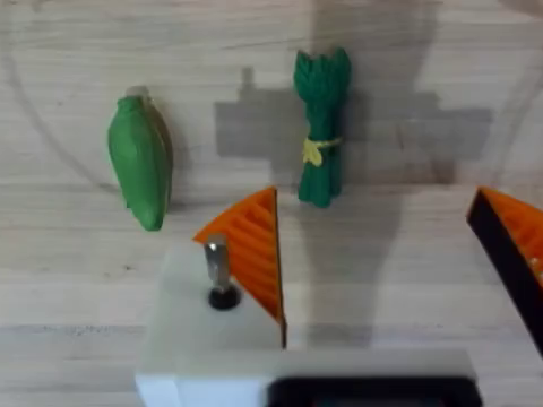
> Depth-wise, pixel column 397, row 51 or pixel column 407, row 227: which comes first?
A. pixel column 407, row 227
B. pixel column 397, row 51
B
> Depth estimate for pixel column 284, row 35, please.
A. 0.387 m
B. 0.263 m
B
> Straight-line distance, pixel column 32, row 81 to pixel column 326, row 211?
A. 0.103 m
B. 0.465 m
C. 0.219 m
D. 0.048 m
C
> i need the depth for pixel column 326, row 211
A. 0.305 m
B. 0.183 m
A
> How far does pixel column 284, row 35 sit from pixel column 141, row 92?
A. 0.100 m
B. 0.057 m
C. 0.032 m
A
> camera to pixel column 243, row 52 distance pls
A. 0.174 m
B. 0.267 m
B
> Please report the distance between the lens and pixel column 141, row 92.
A. 0.465 m
B. 0.275 m
B
